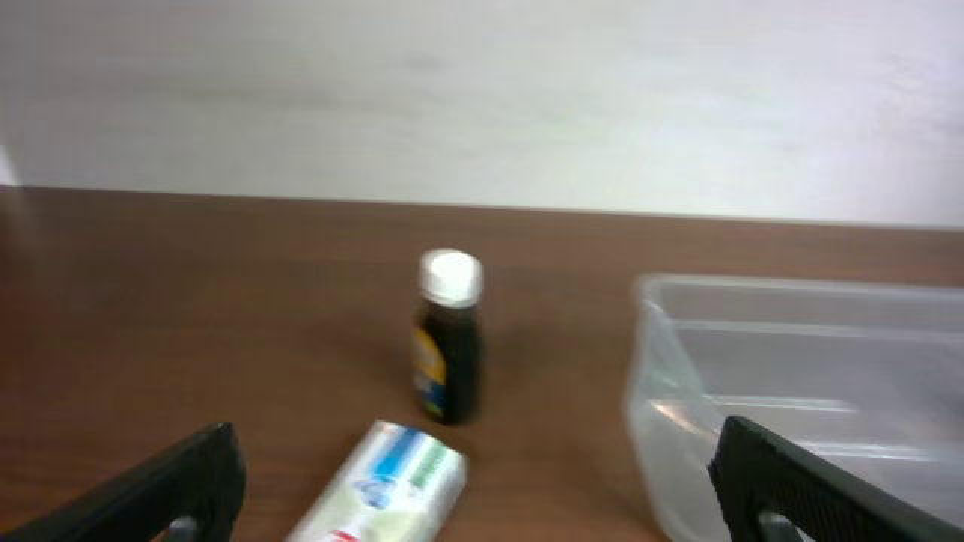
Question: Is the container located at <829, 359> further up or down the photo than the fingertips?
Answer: up

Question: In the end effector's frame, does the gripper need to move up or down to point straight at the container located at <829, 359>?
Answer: down

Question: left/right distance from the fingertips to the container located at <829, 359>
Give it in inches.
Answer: right by 9.1 inches

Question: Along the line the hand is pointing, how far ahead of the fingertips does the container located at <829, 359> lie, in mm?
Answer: 196 millimetres

